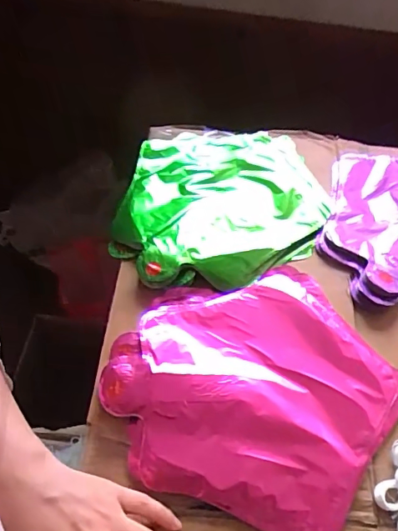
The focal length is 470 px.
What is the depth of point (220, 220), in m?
0.531
